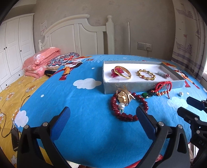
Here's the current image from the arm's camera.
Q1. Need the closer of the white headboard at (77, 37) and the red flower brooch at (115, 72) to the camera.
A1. the red flower brooch

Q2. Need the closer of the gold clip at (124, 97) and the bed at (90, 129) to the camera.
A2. the bed

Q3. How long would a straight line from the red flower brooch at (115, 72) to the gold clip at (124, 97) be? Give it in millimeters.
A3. 99 mm

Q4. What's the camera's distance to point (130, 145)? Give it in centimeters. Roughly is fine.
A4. 9 cm

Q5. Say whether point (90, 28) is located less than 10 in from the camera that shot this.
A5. no

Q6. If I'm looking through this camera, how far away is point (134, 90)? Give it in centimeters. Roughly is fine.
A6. 18 cm

